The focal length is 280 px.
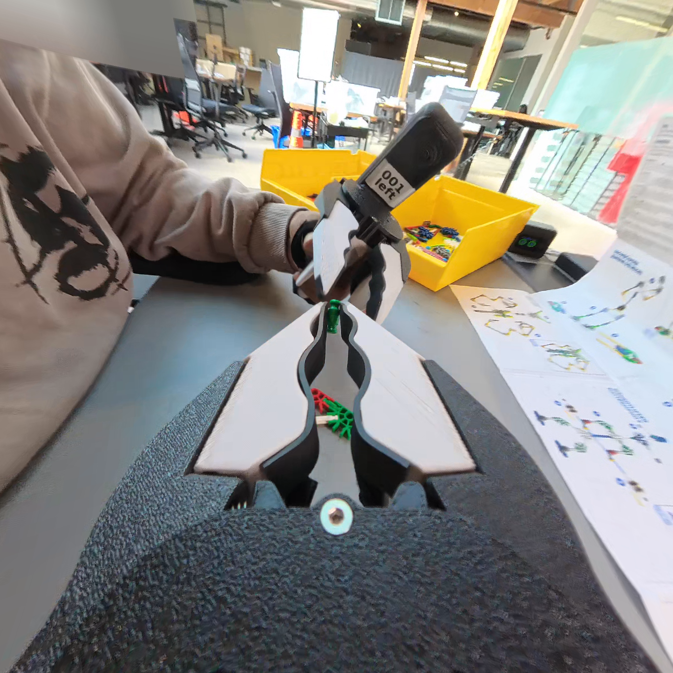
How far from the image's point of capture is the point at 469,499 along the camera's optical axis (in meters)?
0.06

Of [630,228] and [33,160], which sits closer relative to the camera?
[33,160]

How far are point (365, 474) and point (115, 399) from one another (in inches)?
9.46

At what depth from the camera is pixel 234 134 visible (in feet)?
15.86

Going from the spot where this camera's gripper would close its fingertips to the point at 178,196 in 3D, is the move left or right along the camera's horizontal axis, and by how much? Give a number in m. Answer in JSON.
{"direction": "left", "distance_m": 0.188}

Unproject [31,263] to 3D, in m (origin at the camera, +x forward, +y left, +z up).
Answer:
(0.204, 0.220, 0.053)

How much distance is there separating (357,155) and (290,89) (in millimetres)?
2390

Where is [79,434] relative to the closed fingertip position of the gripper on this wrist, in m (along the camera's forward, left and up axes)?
(0.051, 0.185, -0.085)

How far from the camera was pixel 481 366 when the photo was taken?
1.051 ft

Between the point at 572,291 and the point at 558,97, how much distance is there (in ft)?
21.05

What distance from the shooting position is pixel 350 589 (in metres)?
0.04

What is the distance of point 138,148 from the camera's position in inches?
11.85

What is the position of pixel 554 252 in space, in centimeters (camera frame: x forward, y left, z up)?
(61.8, -47.7, 18.4)

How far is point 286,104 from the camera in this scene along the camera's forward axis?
8.372ft

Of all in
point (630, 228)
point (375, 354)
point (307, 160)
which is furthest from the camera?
point (307, 160)

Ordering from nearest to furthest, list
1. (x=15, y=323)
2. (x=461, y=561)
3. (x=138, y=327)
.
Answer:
(x=461, y=561) < (x=15, y=323) < (x=138, y=327)

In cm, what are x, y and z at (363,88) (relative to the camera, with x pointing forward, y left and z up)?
(232.5, -22.4, 204.5)

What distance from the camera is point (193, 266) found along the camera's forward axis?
0.37 meters

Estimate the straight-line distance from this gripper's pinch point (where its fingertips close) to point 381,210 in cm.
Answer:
16.0

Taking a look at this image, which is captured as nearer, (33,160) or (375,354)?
(375,354)

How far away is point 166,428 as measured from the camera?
7.4 cm

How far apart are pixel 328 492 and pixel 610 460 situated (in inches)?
9.95

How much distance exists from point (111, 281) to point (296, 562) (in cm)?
32.2

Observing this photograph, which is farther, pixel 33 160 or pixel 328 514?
pixel 33 160

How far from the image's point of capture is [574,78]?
4283 millimetres

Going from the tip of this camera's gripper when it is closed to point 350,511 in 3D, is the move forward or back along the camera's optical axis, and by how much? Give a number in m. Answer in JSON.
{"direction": "back", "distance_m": 0.100}

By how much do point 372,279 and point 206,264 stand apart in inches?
10.30
